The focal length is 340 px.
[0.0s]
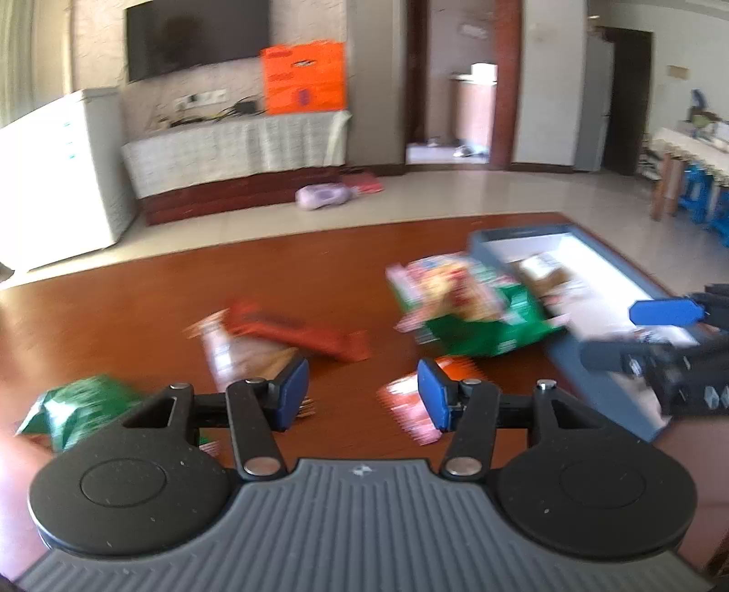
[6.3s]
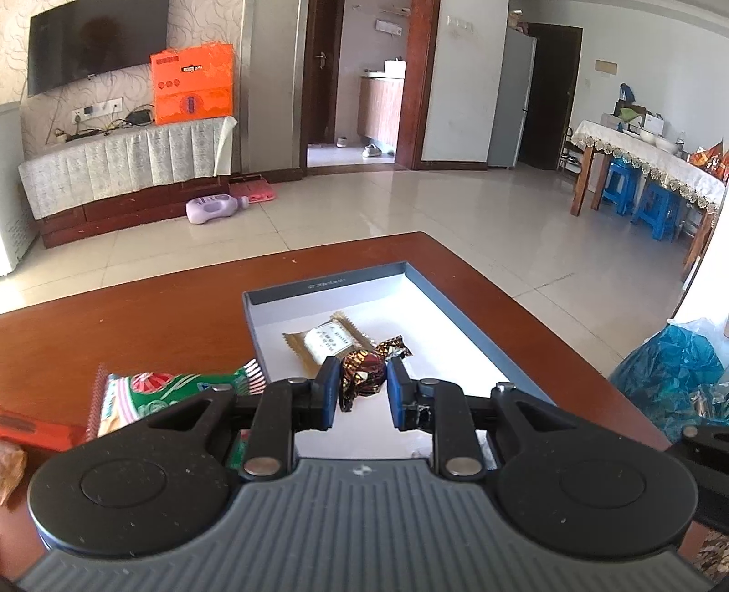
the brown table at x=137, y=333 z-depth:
0.9 ft.
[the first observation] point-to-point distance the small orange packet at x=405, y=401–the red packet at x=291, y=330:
0.3 ft.
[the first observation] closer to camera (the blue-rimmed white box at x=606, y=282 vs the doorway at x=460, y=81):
The blue-rimmed white box.
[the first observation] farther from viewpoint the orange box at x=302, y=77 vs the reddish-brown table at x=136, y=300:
The orange box.
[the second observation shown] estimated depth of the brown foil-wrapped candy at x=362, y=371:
0.5 ft.
